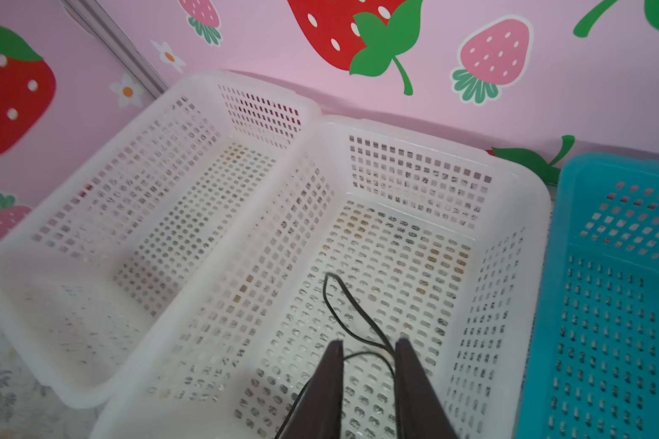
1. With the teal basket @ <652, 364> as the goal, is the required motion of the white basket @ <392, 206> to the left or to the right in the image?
Right
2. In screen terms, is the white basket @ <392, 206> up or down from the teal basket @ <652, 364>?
Up
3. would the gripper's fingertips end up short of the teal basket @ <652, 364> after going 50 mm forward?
Yes
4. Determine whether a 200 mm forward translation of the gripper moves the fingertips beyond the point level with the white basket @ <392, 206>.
No
